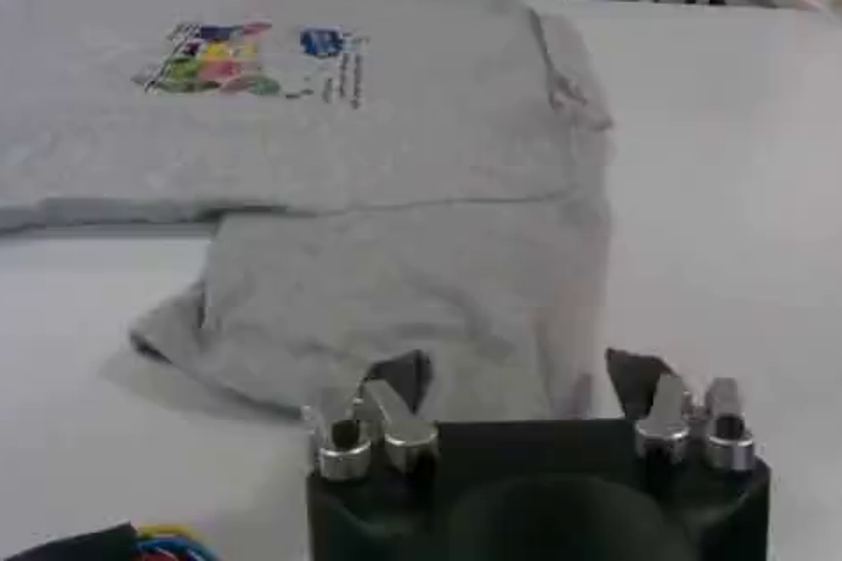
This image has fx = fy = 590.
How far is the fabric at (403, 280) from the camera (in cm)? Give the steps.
Actual size ≈ 18.7 cm
Edges: (187, 290), (600, 272)
Size in pixels = √((600 − 187)² + (290 − 272)²) = 413 px
Depth = focal length × actual size ÷ size in pixels = 590 × 18.7 ÷ 413 = 26.7 cm
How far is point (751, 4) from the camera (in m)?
0.879
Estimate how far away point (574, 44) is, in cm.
51.4
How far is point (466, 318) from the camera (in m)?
0.254
